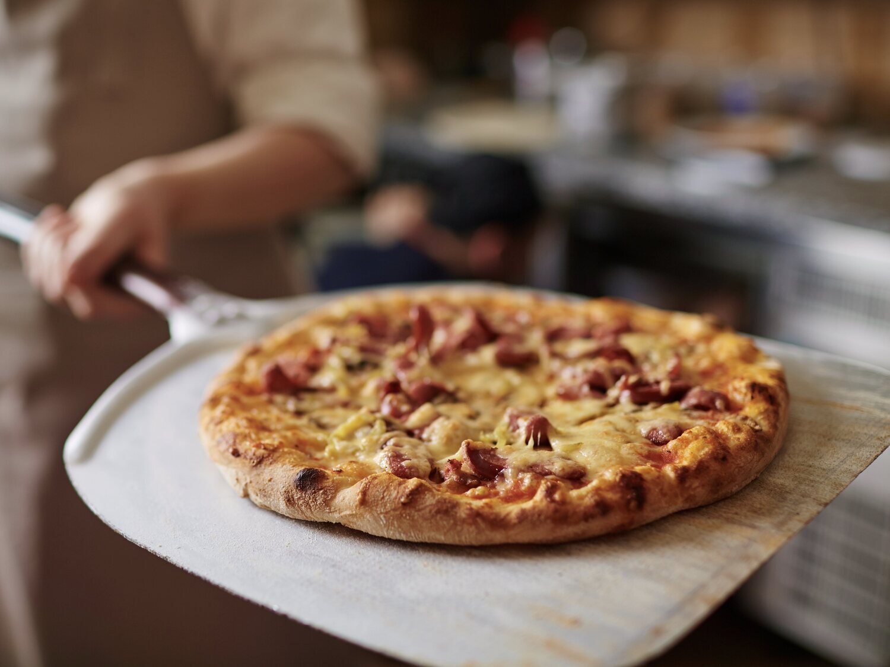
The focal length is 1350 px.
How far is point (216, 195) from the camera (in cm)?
94.2
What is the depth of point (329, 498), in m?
0.669
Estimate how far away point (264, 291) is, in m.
1.078
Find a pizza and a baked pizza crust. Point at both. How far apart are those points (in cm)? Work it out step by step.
Pizza: at (494, 416), depth ≈ 75.1 cm
Baked pizza crust: at (498, 519), depth ≈ 65.1 cm
Difference across the image ≈ 4.3 cm
Depth difference = 75.1 - 65.1 = 10.0 cm
Straight-line distance = √(difference across the image² + depth difference²) = √(4.3² + 10.0²) = 10.9 cm
